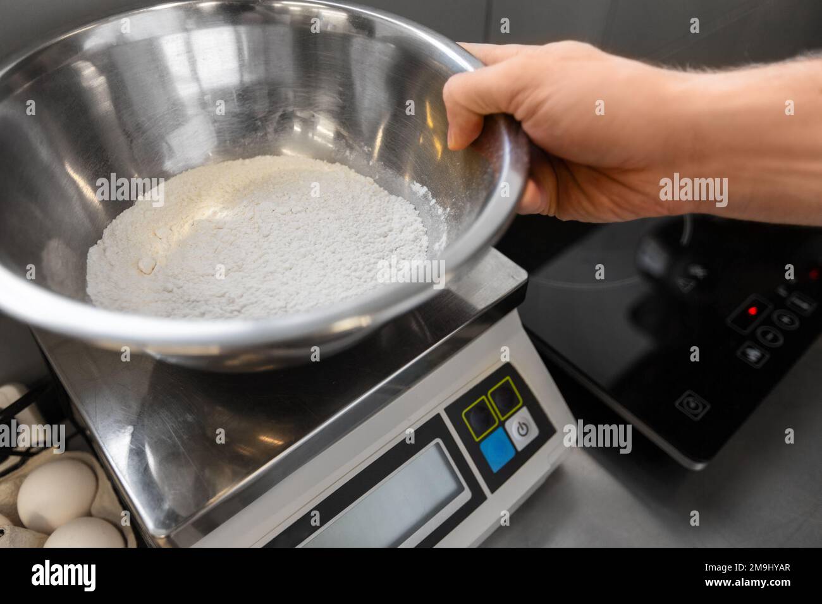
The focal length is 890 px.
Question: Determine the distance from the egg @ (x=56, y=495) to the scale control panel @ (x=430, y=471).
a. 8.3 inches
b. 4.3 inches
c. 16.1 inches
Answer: a

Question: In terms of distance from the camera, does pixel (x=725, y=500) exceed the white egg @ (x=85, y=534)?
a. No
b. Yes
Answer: b

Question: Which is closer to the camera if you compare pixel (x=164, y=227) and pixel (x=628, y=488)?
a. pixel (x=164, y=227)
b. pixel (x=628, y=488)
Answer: a

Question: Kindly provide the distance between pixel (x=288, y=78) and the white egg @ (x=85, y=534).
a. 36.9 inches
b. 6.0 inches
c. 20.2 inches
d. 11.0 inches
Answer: d

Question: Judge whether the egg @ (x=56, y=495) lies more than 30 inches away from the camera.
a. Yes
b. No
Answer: b

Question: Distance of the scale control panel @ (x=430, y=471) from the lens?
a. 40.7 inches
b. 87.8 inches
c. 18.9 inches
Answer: c

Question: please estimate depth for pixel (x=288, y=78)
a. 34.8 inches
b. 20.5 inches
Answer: b

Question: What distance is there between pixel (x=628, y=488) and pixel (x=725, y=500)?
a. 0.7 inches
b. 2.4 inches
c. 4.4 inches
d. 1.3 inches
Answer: b

